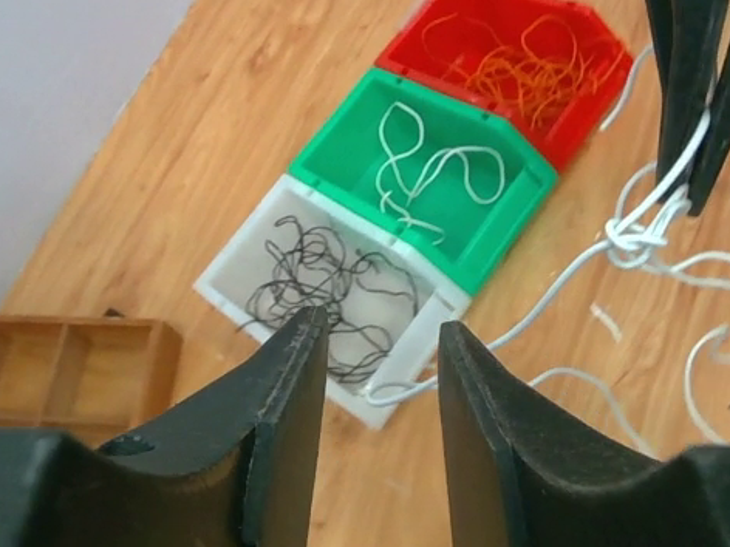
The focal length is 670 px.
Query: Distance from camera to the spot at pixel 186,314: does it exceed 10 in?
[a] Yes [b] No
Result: [a]
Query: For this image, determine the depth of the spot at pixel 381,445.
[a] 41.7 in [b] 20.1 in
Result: [b]
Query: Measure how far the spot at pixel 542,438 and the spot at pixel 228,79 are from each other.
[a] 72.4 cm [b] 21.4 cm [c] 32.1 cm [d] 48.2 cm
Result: [a]
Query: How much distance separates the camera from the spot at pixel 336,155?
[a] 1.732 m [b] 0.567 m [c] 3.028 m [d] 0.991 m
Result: [b]
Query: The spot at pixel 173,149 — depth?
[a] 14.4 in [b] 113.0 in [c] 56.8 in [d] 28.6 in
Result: [d]
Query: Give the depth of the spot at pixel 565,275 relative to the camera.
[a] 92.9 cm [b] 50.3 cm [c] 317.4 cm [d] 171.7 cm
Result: [b]
